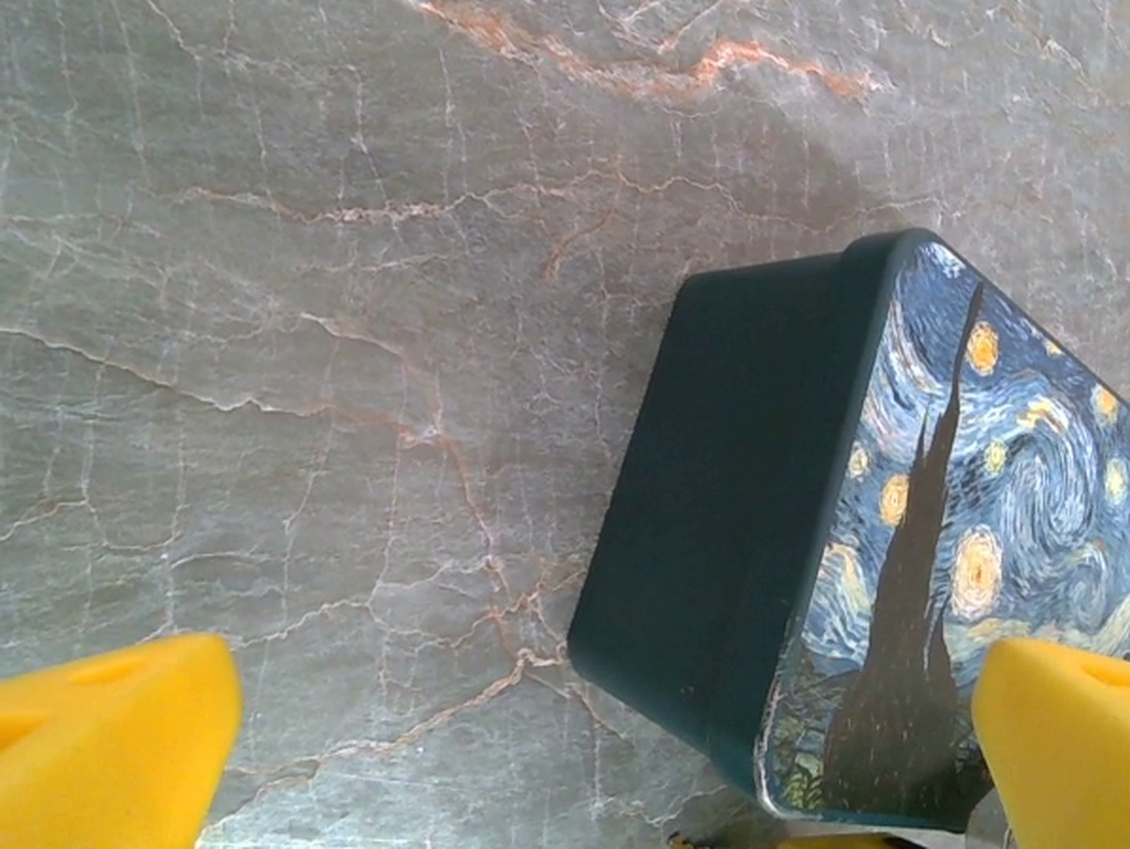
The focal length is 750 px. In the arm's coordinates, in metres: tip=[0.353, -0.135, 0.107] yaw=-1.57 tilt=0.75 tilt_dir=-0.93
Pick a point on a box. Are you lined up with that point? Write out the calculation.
Box: pixel (756, 490)
Going straight down, the gripper lands at: (360, 540)
Error right in the picture ≈ 0.071 m
Error up in the picture ≈ 0.011 m
Picture right, in the arm's axes = (cos(yaw), sin(yaw)) = (cos(-1.57), sin(-1.57)) = (0.001, -1.000)
Picture up, in the arm's axes = (-sin(yaw), cos(yaw)) = (1.000, 0.001)
Move = error right × picture right + error up × picture up = 0.071 × (0.001, -1.000) + 0.011 × (1.000, 0.001) = (0.011, -0.071) m
New position = tip + move = (0.353, -0.135) + (0.011, -0.071) = (0.364, -0.206) m
Distance to move = √(0.011² + (-0.071)²) = 0.072 m
Lined up (within 0.02 m)? 0.072 ≥ 0.02, so no
